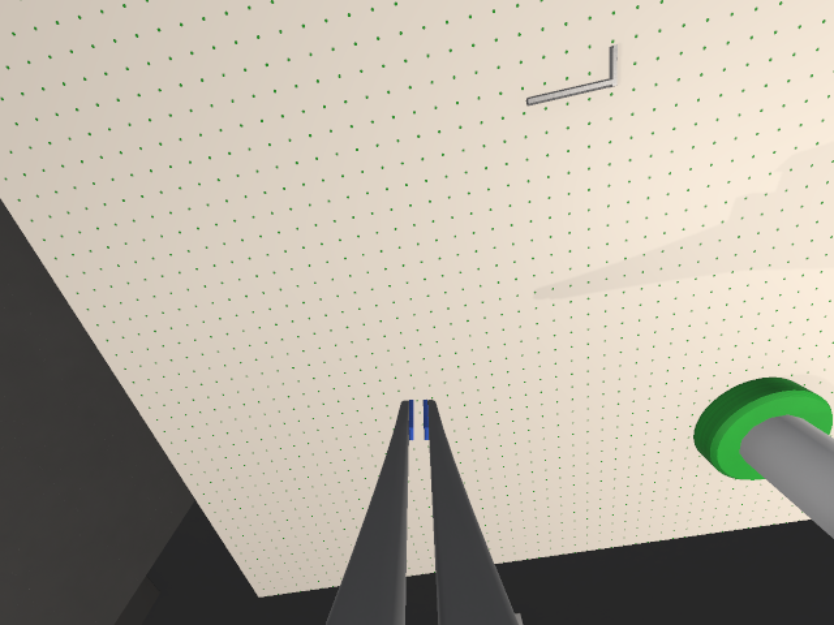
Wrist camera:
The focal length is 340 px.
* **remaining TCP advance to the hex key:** 3 inches
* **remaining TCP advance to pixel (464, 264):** 4 inches
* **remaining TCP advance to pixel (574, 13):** 4 inches
